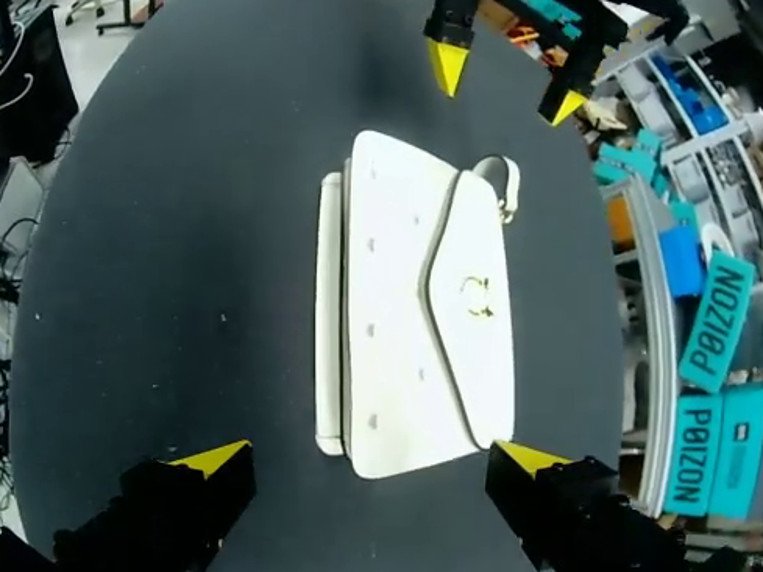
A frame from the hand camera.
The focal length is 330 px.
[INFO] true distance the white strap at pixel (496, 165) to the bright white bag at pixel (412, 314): 18.0 centimeters
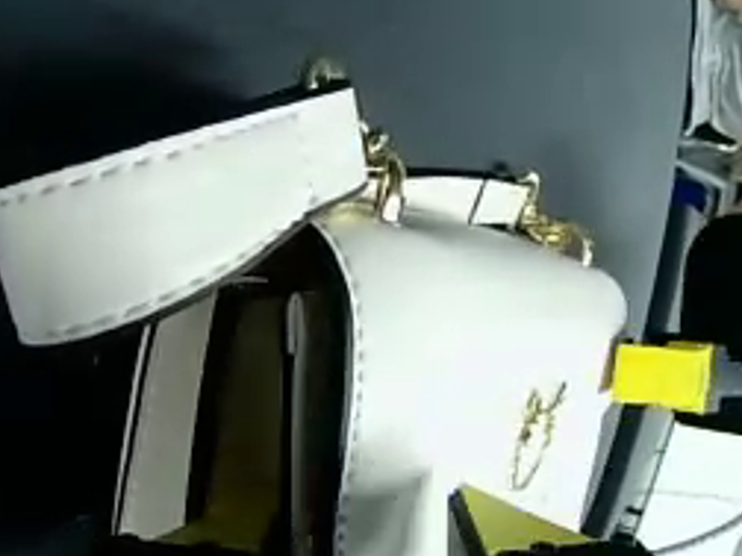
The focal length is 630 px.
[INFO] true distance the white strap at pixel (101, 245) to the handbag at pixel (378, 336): 5.2 centimeters
